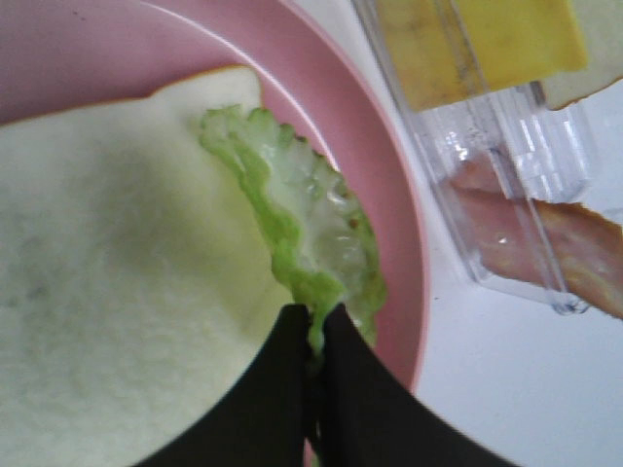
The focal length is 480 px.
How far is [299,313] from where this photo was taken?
0.11m

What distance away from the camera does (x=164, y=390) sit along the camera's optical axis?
0.456ft

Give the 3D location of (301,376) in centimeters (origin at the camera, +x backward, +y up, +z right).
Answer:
(-8.6, -2.9, -0.2)

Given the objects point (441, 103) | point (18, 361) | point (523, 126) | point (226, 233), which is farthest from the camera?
point (523, 126)

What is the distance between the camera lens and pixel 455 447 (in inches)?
2.45

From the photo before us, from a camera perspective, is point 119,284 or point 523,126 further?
point 523,126

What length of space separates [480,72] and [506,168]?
3.9 cm

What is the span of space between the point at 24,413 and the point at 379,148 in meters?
0.14

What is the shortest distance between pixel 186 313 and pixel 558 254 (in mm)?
141

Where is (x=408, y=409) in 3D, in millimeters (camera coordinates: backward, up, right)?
(-73, -30, 15)

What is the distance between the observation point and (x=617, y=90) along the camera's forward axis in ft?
1.01

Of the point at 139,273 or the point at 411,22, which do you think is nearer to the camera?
the point at 139,273

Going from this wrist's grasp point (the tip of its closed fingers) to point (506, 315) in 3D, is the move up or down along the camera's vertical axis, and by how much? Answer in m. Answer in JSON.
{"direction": "down", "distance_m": 0.024}

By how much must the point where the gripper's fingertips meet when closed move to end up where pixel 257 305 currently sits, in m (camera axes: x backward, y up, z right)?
(-0.034, 0.002, -0.017)

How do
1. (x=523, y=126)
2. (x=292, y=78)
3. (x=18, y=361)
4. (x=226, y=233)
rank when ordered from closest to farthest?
(x=18, y=361)
(x=226, y=233)
(x=292, y=78)
(x=523, y=126)

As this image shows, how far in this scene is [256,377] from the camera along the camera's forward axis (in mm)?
83

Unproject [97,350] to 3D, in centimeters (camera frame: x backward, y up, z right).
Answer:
(-13.0, -3.7, -5.7)

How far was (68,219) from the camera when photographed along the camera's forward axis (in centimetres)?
12.5

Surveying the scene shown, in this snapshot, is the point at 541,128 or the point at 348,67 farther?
the point at 541,128

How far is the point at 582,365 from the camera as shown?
0.29 meters

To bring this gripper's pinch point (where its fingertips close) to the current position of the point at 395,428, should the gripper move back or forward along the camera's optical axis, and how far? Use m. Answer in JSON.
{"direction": "back", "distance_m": 0.053}

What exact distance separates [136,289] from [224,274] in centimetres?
2.6

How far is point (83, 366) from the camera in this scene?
0.13 metres

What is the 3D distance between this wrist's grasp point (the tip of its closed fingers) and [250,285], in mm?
39

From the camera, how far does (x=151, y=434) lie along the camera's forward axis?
0.452ft

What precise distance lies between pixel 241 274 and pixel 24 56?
91 millimetres

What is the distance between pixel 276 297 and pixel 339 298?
4.6cm
